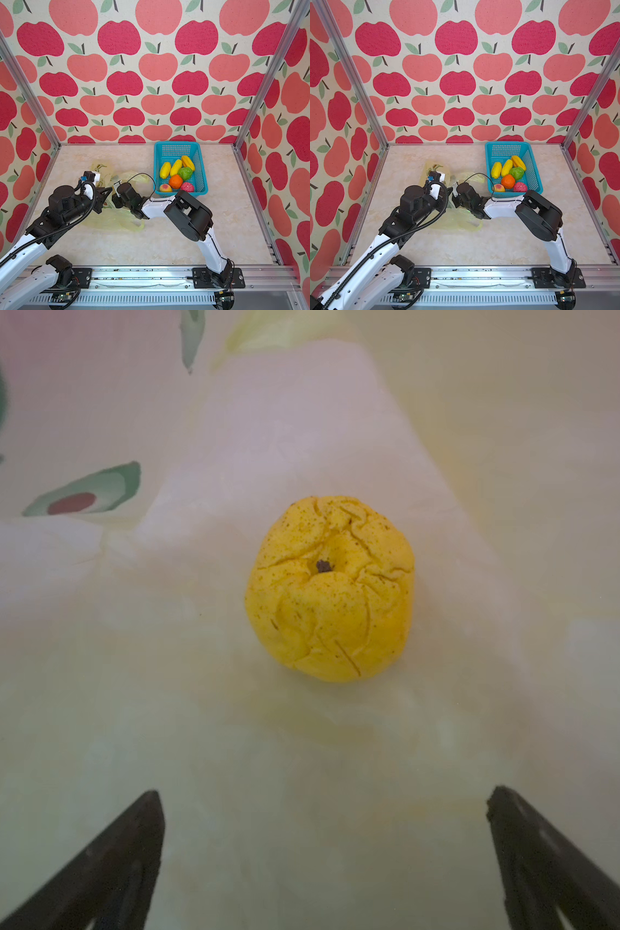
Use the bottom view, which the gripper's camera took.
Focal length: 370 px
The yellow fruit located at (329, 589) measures 0.07 meters across.
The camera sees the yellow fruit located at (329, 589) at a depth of 0.13 meters.
